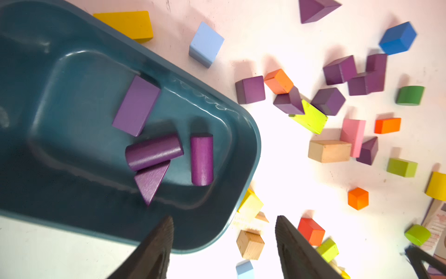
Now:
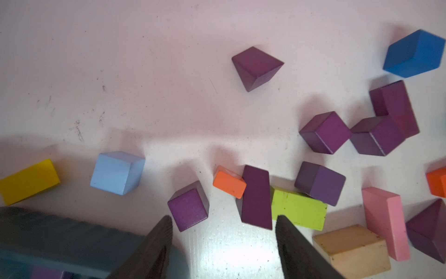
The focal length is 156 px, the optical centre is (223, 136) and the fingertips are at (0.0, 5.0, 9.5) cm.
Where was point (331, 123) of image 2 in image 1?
[349, 62]
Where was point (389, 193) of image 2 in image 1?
[360, 120]
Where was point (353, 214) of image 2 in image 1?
[334, 133]
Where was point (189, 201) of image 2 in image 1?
[257, 84]
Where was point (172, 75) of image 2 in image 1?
out of view
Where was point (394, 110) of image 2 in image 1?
[378, 70]
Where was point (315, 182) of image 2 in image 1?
[330, 97]
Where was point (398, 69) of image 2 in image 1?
[387, 45]
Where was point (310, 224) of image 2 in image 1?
[315, 127]
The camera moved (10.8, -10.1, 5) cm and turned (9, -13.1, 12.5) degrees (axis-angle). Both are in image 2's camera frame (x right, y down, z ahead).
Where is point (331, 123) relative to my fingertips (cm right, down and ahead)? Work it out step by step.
Same point in image 1: (349, 62)
Lens distortion: small
Corrected for the turn = (349, 62) rotated by (-9, 13.1, -12.5) degrees = (385, 45)
Parallax in y = 45 − 123 = -78 px
Pixels from centre = 45 − 136 = -91 px
Depth = (focal length × move down − pixels from centre × move ahead) ÷ parallax = (156 × (-10.1) − (-91) × 5) ÷ (-78) = (-1575.6 − (-455)) ÷ (-78) = -1120.6 ÷ (-78) = 14.4 cm
Right of the camera = (x − centre x) × depth ÷ focal length = (331 − 223) × 14.4 ÷ 156 = 10.0 cm
Down from the camera = (y − centre y) × depth ÷ focal length = (123 − 136) × 14.4 ÷ 156 = -1.2 cm
From the fingertips = (right, down, depth) − fingertips = (10.0, -1.2, 14.4) − (0.0, 5.0, 9.5) = (10.0, -6.2, 4.9) cm
Between the fingers? no
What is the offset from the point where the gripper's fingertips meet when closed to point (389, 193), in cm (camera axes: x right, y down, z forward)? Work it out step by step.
Same point in image 1: (360, 120)
Lens distortion: small
Corrected for the turn = (360, 120) rotated by (-9, 13.1, -12.5) degrees = (429, 102)
Parallax in y = 102 − 193 = -91 px
Pixels from centre = 102 − 136 = -34 px
Depth = (focal length × move down − pixels from centre × move ahead) ÷ parallax = (156 × (-10.1) − (-34) × 5) ÷ (-91) = (-1575.6 − (-170)) ÷ (-91) = -1405.6 ÷ (-91) = 15.4 cm
Right of the camera ≈ 16.4 cm
Down from the camera ≈ 5.2 cm
From the fingertips = (right, down, depth) − fingertips = (16.4, 5.2, 15.4) − (0.0, 5.0, 9.5) = (16.4, 0.2, 5.9) cm
Between the fingers? no
